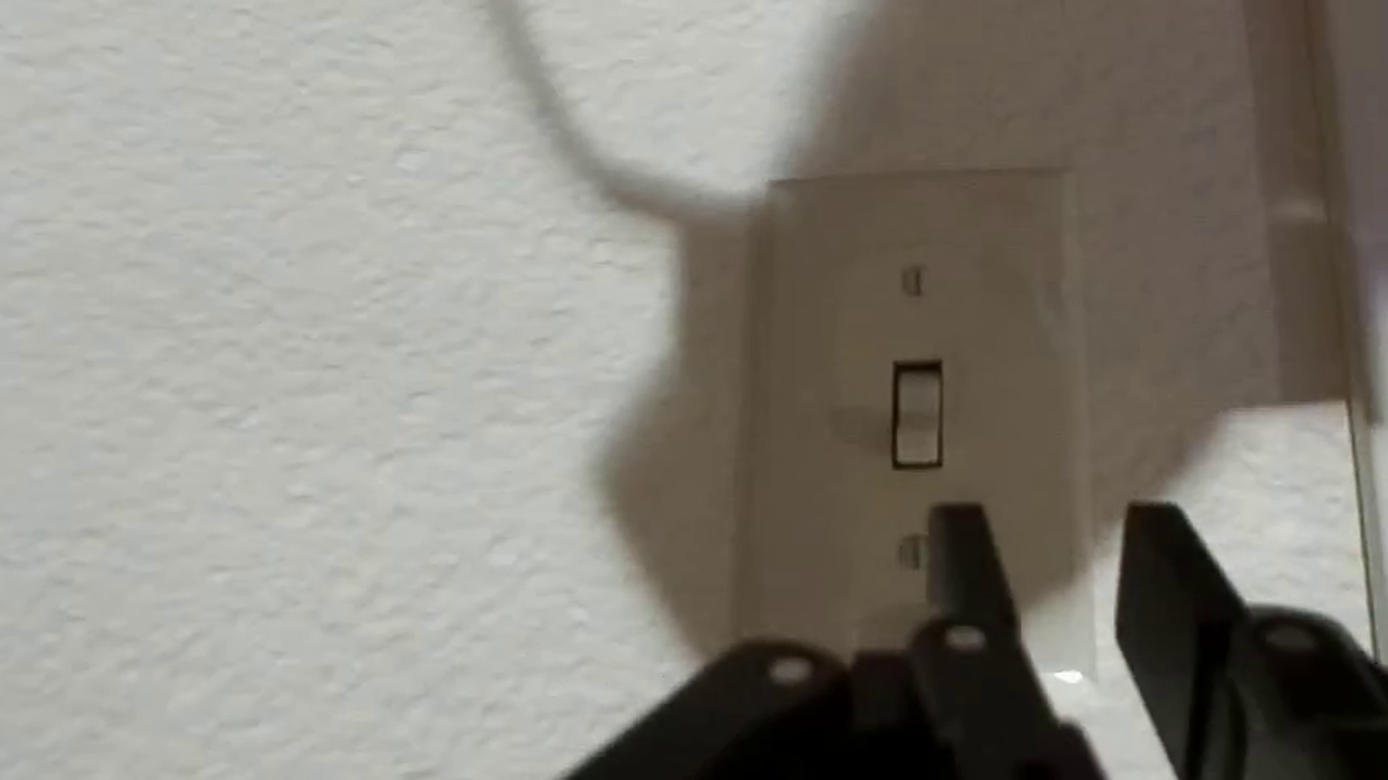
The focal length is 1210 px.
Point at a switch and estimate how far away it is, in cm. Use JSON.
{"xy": [919, 413], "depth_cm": 25.0}
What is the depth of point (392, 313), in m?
0.279
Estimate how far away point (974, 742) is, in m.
0.102
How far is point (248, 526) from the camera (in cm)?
26.7
